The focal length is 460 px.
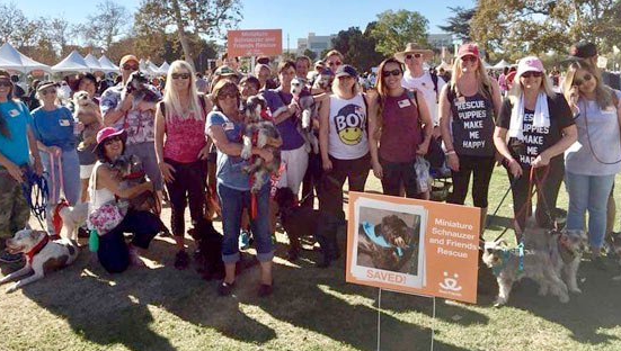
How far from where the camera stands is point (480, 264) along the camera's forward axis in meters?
4.15

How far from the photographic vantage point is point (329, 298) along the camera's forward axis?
3.87 meters

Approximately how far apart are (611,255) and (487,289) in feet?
4.33

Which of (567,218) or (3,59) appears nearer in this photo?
(567,218)

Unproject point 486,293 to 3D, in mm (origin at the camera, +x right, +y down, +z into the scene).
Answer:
(1467, 983, 3851)

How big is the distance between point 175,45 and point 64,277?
1877 cm

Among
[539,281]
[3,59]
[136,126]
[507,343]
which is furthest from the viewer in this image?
[3,59]

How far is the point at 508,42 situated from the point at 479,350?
90.7ft

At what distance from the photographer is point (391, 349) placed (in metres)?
3.15

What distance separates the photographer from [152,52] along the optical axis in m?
24.0

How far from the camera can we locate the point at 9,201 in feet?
15.7

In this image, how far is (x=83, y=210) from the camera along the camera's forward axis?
16.0ft

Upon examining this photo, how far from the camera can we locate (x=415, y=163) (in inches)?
171

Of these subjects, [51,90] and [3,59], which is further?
[3,59]

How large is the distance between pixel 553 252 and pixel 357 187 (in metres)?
1.74

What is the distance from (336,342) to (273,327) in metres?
0.51

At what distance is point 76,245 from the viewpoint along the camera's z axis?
15.8 ft

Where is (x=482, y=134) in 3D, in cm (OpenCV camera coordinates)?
(149, -36, 398)

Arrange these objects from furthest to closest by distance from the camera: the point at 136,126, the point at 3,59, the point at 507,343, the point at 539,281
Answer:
the point at 3,59
the point at 136,126
the point at 539,281
the point at 507,343

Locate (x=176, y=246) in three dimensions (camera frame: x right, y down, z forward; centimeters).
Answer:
(-151, 81, 516)

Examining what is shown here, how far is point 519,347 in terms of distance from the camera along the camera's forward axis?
311cm

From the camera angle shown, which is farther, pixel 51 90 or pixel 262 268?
pixel 51 90

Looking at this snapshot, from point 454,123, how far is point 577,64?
3.61ft
